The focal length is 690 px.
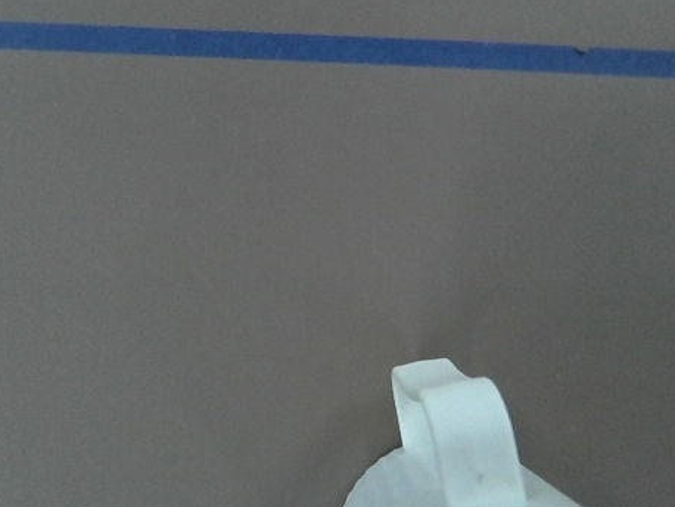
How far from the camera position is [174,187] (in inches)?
9.51

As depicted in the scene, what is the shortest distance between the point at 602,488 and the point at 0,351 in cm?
21.6

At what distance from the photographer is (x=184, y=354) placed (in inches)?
9.35

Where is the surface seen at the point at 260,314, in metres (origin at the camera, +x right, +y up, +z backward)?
(-0.027, -0.022, -0.240)

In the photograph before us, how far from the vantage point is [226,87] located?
0.245 m

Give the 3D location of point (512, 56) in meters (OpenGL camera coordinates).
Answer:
(0.062, 0.070, -0.250)

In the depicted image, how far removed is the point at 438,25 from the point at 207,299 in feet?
0.418

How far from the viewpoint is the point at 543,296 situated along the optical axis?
0.245m

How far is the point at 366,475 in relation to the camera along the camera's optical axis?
231 millimetres

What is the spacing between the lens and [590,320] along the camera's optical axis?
0.245 metres

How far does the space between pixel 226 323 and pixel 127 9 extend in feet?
0.386

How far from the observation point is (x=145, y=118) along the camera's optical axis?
243 mm

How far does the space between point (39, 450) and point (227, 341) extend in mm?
77

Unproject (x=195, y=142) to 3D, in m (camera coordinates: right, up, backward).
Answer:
(-0.051, 0.039, -0.243)

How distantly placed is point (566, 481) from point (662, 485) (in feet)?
0.111

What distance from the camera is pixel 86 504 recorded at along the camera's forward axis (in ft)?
0.762

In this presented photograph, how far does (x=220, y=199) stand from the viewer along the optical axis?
242mm

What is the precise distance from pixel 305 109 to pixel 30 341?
12.7 cm
